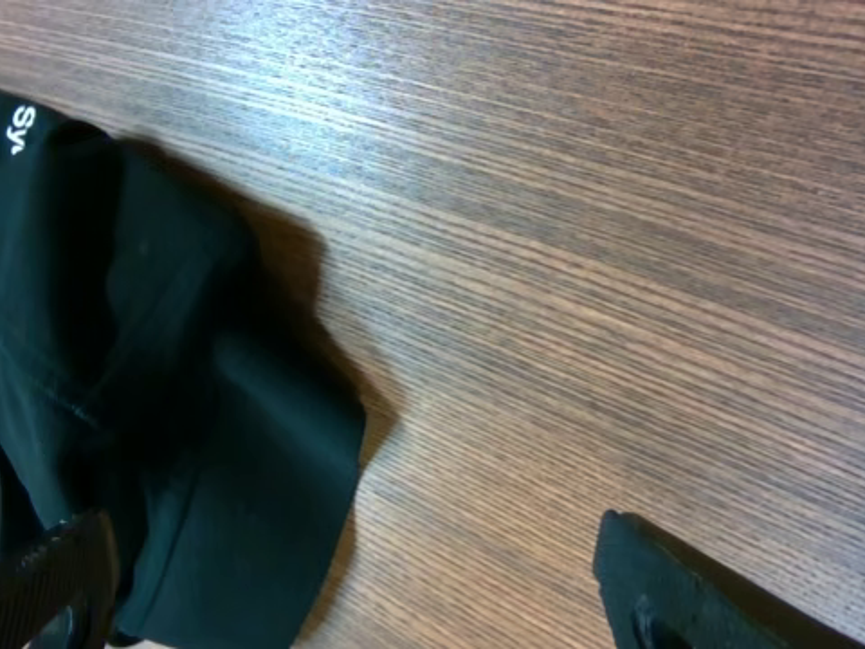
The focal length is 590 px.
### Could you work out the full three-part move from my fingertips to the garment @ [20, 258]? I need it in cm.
12 to the left, then 1 up, then 12 forward

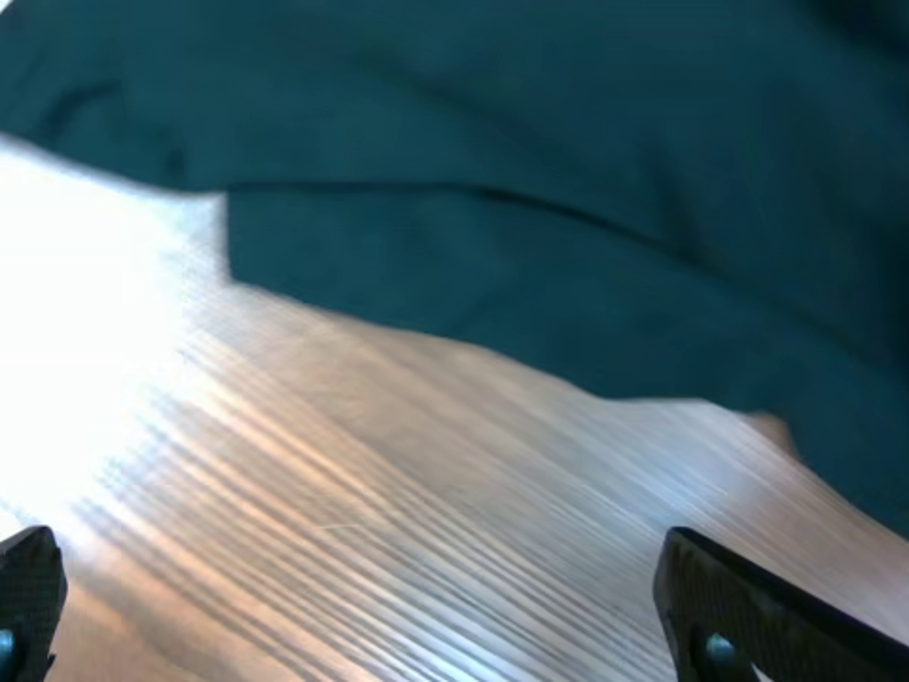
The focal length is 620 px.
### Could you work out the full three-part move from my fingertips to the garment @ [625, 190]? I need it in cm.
11 to the right, then 2 up, then 19 forward

